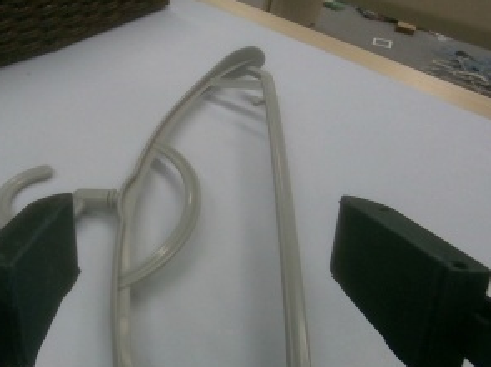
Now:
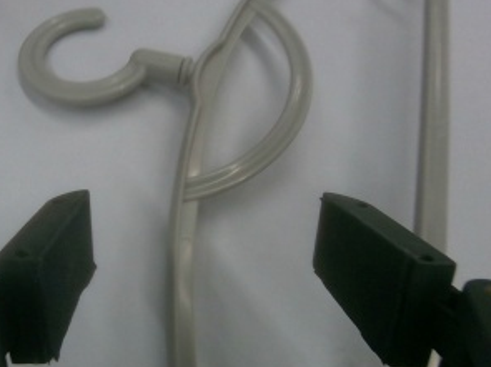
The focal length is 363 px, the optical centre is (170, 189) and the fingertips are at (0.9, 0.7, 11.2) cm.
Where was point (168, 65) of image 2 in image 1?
[99, 196]
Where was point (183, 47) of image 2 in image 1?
[109, 183]
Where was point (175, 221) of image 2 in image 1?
[114, 305]
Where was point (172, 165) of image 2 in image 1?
[110, 265]
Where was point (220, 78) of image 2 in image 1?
[137, 199]
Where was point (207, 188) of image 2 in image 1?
[138, 274]
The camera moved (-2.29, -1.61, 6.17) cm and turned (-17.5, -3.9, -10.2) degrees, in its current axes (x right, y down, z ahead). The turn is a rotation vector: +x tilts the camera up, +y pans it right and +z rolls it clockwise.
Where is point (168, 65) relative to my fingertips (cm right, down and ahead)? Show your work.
Match in image 1: (99, 196)
Lens distortion: small
Corrected for the turn = (99, 196) rotated by (17.5, 3.9, 10.2) degrees = (132, 72)
Disparity in x = 132 - 168 = -36 px
Pixels from centre = 132 - 170 = -38 px
Depth = (focal length · move right - pixels from centre · move ahead) / disparity = (363 · (-2.29) - (-38) · 6.17) / (-36) = (-831.27 - (-234.46)) / (-36) = -596.81 / (-36) = 16.6 cm
Right of the camera = (x - centre x) · depth / focal length = (168 - 170) · 16.6 / 363 = -0.1 cm
Down from the camera = (y - centre y) · depth / focal length = (65 - 189) · 16.6 / 363 = -5.7 cm
From the fingertips = (right, down, depth) - fingertips = (-0.1, -5.7, 16.6) - (0.9, 0.7, 11.2) = (-1.0, -6.4, 5.4) cm
Would closing now pinch that exact spot? no
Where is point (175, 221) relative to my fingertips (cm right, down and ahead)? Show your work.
Match in image 1: (114, 305)
Lens distortion: small
Corrected for the turn = (114, 305) rotated by (17.5, 3.9, 10.2) degrees = (132, 182)
Disparity in x = 132 - 175 = -43 px
Pixels from centre = 132 - 170 = -38 px
Depth = (focal length · move right - pixels from centre · move ahead) / disparity = (363 · (-2.29) - (-38) · 6.17) / (-43) = (-831.27 - (-234.46)) / (-43) = -596.81 / (-43) = 13.9 cm
Right of the camera = (x - centre x) · depth / focal length = (175 - 170) · 13.9 / 363 = 0.2 cm
Down from the camera = (y - centre y) · depth / focal length = (221 - 189) · 13.9 / 363 = 1.2 cm
From the fingertips = (right, down, depth) - fingertips = (0.2, 1.2, 13.9) - (0.9, 0.7, 11.2) = (-0.7, 0.5, 2.7) cm
Would closing now pinch that exact spot? no
